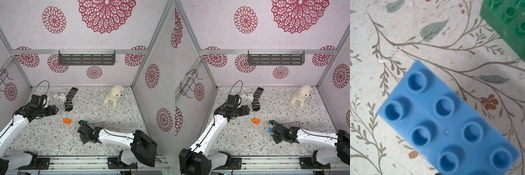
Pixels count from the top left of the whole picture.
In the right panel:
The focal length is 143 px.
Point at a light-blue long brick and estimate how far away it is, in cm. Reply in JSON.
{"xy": [448, 130], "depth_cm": 6.5}
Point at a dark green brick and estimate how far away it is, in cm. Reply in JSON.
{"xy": [522, 18], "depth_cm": 12.1}
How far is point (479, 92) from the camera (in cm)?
14.3
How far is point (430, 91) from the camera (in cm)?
6.5
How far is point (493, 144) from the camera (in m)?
0.064
